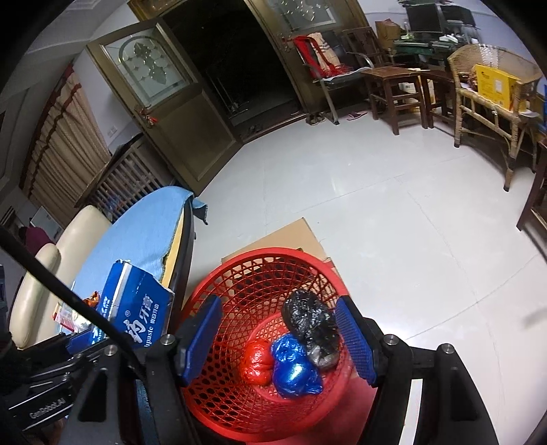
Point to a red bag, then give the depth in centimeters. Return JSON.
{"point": [256, 364], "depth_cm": 25.9}
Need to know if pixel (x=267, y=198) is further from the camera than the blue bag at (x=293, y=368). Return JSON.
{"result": true}
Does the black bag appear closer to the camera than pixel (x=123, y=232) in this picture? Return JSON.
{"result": true}
